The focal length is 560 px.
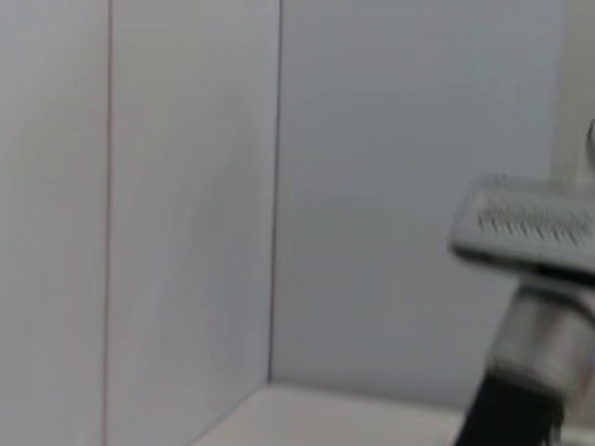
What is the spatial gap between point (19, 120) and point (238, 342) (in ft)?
1.525

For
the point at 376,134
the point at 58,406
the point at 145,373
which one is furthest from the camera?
the point at 376,134

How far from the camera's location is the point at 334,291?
0.851m

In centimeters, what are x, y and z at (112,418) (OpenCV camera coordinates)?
(-16.7, 18.1, 53.6)

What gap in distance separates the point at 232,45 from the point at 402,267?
38.5cm

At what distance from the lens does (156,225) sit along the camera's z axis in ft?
1.913

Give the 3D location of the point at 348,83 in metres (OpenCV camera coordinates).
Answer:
(0.083, -0.209, 0.830)

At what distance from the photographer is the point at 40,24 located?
42.5 cm

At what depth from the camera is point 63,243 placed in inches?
18.14

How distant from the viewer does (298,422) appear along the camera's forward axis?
2.536ft

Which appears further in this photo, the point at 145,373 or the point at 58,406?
the point at 145,373

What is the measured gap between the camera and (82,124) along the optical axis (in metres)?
0.472

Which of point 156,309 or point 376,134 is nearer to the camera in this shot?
point 156,309

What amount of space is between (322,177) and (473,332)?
1.013 ft

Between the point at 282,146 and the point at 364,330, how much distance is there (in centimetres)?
30.4

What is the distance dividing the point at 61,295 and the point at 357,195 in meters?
0.478

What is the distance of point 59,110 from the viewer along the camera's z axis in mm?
447

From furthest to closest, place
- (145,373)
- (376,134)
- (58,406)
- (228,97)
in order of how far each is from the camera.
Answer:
(376,134), (228,97), (145,373), (58,406)

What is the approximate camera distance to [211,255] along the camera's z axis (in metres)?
0.700

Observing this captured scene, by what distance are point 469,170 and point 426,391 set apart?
0.320 m

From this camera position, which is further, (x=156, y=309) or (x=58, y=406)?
(x=156, y=309)

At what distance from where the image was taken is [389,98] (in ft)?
2.667

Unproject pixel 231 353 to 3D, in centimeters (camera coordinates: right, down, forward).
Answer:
(-8.2, 17.4, 76.9)
